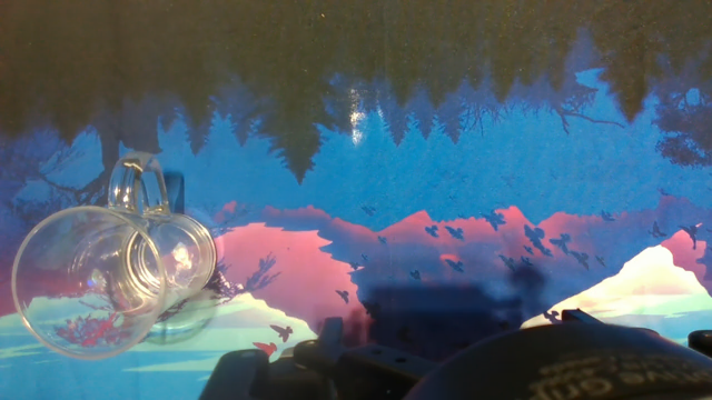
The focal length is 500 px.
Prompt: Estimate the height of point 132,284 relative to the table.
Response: 1.0 inches

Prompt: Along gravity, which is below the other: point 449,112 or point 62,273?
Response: Point 449,112

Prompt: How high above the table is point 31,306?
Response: 4.7 inches

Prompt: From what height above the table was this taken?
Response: 16.7 inches

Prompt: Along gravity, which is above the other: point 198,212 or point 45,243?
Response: Point 45,243

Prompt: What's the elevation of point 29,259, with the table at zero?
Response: 4.9 inches

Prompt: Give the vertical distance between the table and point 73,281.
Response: 3.2 inches

